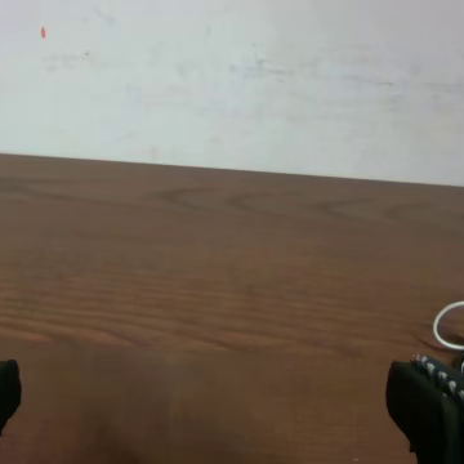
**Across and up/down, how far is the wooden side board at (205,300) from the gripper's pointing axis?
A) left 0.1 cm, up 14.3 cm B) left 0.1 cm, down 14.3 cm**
B) left 0.1 cm, down 14.3 cm

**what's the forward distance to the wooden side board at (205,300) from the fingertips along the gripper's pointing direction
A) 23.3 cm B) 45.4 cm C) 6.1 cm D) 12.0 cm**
A) 23.3 cm

